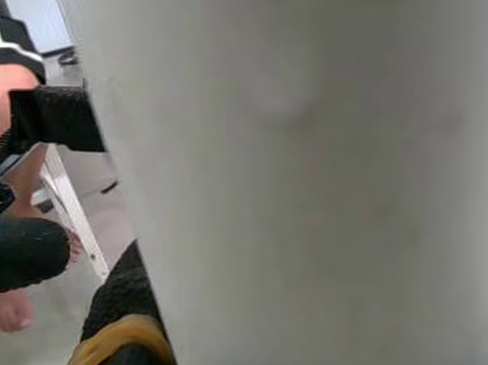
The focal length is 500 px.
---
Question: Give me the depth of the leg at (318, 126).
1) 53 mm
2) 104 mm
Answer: 1

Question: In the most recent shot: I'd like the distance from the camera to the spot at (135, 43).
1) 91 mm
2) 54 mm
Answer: 2

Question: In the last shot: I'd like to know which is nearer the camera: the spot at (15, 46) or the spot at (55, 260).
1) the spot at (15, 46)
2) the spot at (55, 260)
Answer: 2

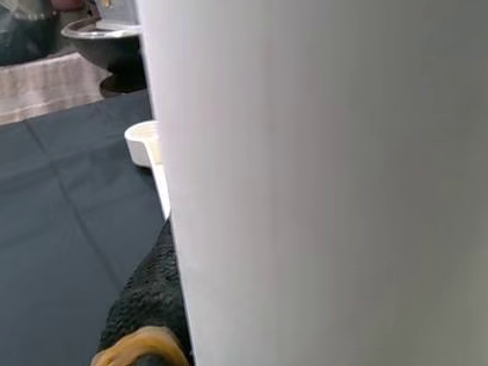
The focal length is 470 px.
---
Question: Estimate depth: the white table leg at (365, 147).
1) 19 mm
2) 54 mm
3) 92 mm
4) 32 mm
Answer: 2

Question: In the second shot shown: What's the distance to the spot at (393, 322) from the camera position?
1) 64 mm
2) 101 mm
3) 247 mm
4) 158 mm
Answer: 1

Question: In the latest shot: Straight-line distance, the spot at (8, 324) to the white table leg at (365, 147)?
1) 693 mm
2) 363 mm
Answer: 2

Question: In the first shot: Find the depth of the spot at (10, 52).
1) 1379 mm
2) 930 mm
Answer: 2

